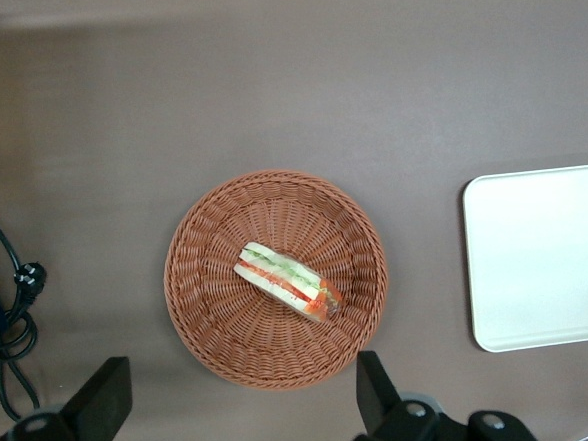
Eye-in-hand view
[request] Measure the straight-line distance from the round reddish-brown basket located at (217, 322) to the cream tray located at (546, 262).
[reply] It's about 0.498 metres.
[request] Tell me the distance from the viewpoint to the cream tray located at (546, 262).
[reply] About 0.577 metres from the camera.
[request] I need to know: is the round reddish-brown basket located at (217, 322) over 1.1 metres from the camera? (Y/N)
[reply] N.
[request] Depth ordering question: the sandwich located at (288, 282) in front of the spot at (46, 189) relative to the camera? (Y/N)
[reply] Y.
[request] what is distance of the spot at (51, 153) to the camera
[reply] 0.550 metres or so.
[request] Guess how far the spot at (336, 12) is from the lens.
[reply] 0.559 metres or so.
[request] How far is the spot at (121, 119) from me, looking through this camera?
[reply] 0.552 metres.
